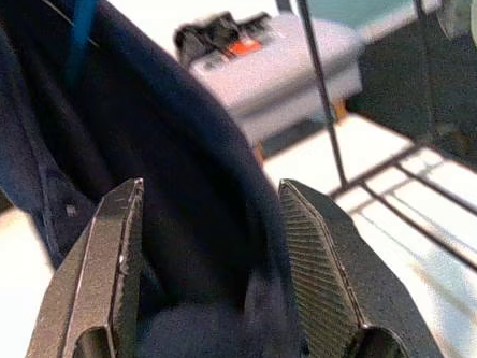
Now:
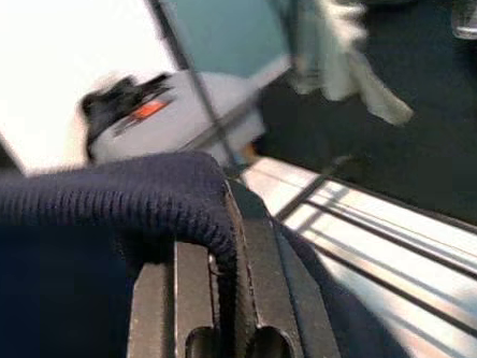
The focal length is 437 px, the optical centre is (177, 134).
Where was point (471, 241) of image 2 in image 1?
out of view
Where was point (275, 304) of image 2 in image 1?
on the gripper
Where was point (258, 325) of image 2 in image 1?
on the gripper
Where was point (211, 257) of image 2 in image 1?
on the gripper
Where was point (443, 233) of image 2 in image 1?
out of view
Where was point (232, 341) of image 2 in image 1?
on the gripper
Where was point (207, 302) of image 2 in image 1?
on the gripper
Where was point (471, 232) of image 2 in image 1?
out of view
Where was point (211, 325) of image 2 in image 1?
on the gripper
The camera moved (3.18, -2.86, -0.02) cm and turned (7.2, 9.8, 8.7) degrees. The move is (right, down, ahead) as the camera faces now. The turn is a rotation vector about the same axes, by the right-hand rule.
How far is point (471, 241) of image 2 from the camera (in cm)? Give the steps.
Match in image 1: out of view, so can't triangulate
Depth by eye: about 92.0 cm
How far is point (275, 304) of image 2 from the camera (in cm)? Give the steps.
Match in image 1: it moves with the camera, so can't triangulate
Depth by eye: about 6.8 cm
